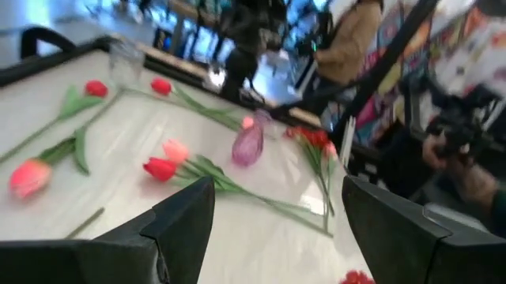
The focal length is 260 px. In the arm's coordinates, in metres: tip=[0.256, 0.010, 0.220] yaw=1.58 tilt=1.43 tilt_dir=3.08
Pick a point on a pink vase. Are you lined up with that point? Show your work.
Pink vase: at (248, 143)
Spot straight below the gripper: below the picture
Error right in the picture ~ 0.047 m
Error up in the picture ~ 0.347 m
Picture right, in the arm's axes = (cos(yaw), sin(yaw)) = (cos(1.58), sin(1.58)) = (-0.009, 1.000)
Picture up, in the arm's axes = (-sin(yaw), cos(yaw)) = (-1.000, -0.009)
Move = error right * picture right + error up * picture up = 0.047 * (-0.009, 1.000) + 0.347 * (-1.000, -0.009) = (-0.347, 0.044) m
New position = tip + move = (0.256, 0.010) + (-0.347, 0.044) = (-0.091, 0.054) m
Length of the move = sqrt((-0.347)**2 + 0.044**2) = 0.350 m
Lined up (within 0.02 m)? 0.350 >= 0.02, so no
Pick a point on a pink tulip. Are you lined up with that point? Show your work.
Pink tulip: at (30, 177)
Spot straight below the gripper: below the picture
Error right in the picture ~ -0.195 m
Error up in the picture ~ 0.138 m
Picture right, in the arm's axes = (cos(yaw), sin(yaw)) = (cos(1.58), sin(1.58)) = (-0.009, 1.000)
Picture up, in the arm's axes = (-sin(yaw), cos(yaw)) = (-1.000, -0.009)
Move = error right * picture right + error up * picture up = -0.195 * (-0.009, 1.000) + 0.138 * (-1.000, -0.009) = (-0.136, -0.196) m
New position = tip + move = (0.256, 0.010) + (-0.136, -0.196) = (0.120, -0.186) m
Length of the move = sqrt((-0.136)**2 + (-0.196)**2) = 0.239 m
Lined up (within 0.02 m)? 0.239 >= 0.02, so no
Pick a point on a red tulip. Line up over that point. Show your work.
Red tulip: at (160, 168)
Spot straight below the gripper: below the picture
Error right in the picture ~ -0.076 m
Error up in the picture ~ 0.220 m
Picture right, in the arm's axes = (cos(yaw), sin(yaw)) = (cos(1.58), sin(1.58)) = (-0.009, 1.000)
Picture up, in the arm's axes = (-sin(yaw), cos(yaw)) = (-1.000, -0.009)
Move = error right * picture right + error up * picture up = -0.076 * (-0.009, 1.000) + 0.220 * (-1.000, -0.009) = (-0.219, -0.078) m
New position = tip + move = (0.256, 0.010) + (-0.219, -0.078) = (0.037, -0.068) m
Length of the move = sqrt((-0.219)**2 + (-0.078)**2) = 0.232 m
Lined up before the move (within 0.02 m)? 0.232 >= 0.02, so no
